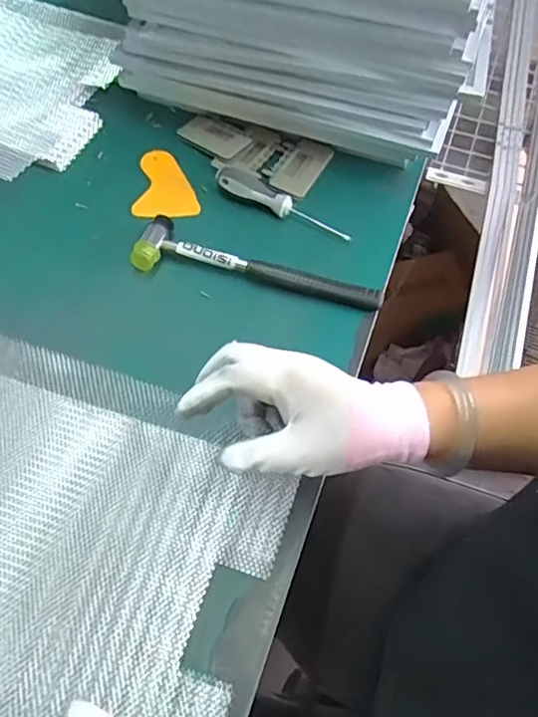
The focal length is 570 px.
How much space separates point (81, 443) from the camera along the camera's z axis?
395mm

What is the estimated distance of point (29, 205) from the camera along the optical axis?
1.956 feet

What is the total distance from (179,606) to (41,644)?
0.086m

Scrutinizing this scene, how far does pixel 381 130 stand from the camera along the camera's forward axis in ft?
1.865

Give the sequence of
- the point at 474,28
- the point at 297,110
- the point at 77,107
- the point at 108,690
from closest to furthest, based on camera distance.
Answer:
the point at 108,690 < the point at 474,28 < the point at 297,110 < the point at 77,107

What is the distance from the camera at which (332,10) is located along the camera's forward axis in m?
0.489

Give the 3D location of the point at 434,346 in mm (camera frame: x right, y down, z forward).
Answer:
(372, -28, 1272)

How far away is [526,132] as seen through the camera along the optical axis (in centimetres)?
98.7

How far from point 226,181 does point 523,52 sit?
2.753ft

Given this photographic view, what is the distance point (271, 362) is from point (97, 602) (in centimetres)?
19.0

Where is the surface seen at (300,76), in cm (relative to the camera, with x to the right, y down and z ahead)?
(3.0, -27.3, 54.9)

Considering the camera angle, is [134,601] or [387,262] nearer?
[134,601]

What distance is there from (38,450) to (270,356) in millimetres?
171

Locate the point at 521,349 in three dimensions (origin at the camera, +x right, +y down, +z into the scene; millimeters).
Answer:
(468, -18, 1053)

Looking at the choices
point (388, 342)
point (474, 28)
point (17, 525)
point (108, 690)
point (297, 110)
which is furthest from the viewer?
point (388, 342)

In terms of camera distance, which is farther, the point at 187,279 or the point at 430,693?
the point at 187,279

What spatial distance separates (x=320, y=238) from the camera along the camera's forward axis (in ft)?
1.959

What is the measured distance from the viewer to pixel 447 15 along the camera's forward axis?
0.469 metres

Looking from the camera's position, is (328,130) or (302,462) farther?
(328,130)

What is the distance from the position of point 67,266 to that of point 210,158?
0.203 m

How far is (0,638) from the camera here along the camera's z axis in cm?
33.0

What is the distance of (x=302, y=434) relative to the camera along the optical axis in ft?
1.217

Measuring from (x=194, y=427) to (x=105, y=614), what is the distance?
13.3cm
